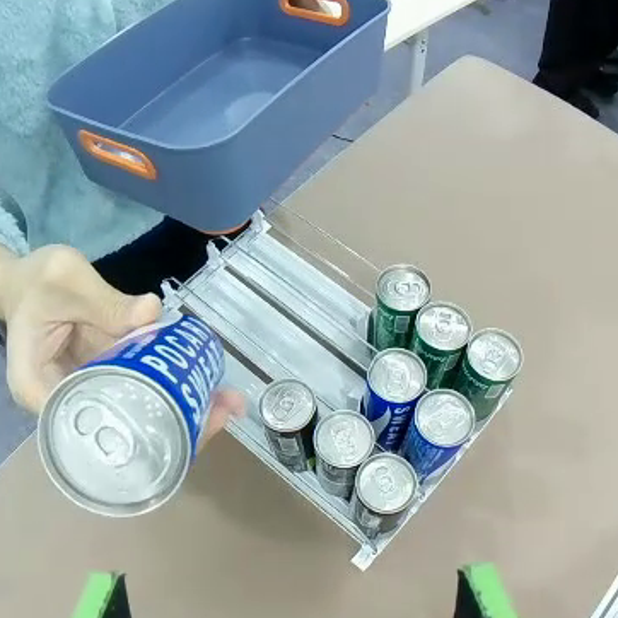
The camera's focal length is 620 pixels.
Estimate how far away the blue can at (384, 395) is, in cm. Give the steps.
Real size ≈ 4.2 cm
Edges: (367, 388), (413, 407)
Apparent size = √((413 − 367)² + (407 − 388)²) = 50 px
Depth = focal length × real size ÷ apparent size = 620 × 4.2 ÷ 50 = 52.1 cm
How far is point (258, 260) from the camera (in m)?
0.738
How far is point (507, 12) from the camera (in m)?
2.407
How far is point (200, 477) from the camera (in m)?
0.638
